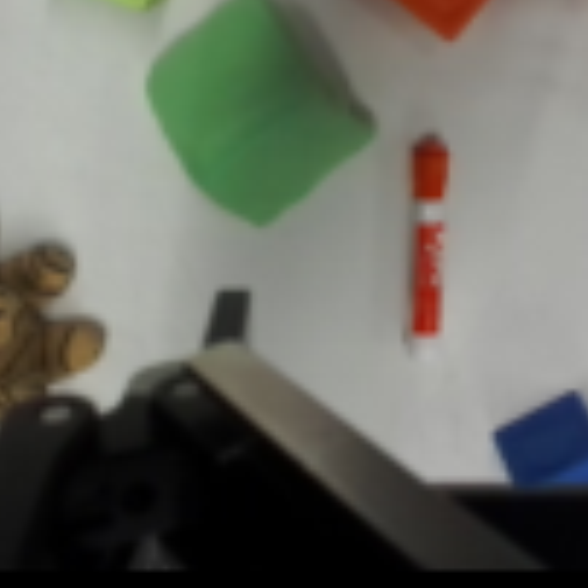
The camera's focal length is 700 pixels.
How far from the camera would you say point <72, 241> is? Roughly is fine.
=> 39 centimeters
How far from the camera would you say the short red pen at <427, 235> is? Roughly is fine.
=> 37 centimeters
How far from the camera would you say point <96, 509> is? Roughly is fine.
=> 10 centimeters
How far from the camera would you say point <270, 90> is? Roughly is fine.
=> 31 centimeters
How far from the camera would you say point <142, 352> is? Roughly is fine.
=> 43 centimeters
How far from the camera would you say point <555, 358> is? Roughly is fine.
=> 42 centimeters
